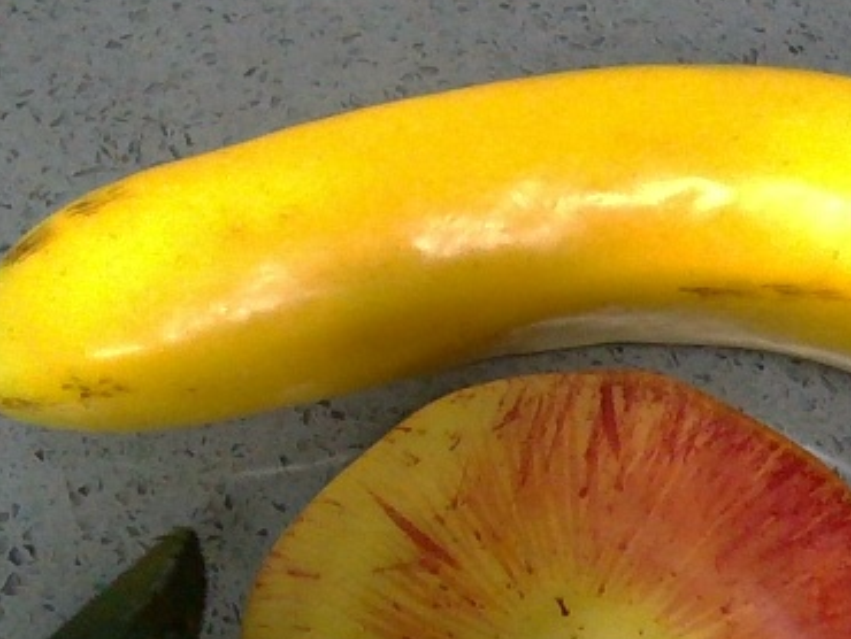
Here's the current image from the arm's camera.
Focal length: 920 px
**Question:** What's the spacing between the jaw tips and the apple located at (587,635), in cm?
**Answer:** About 2.5 cm straight-line.

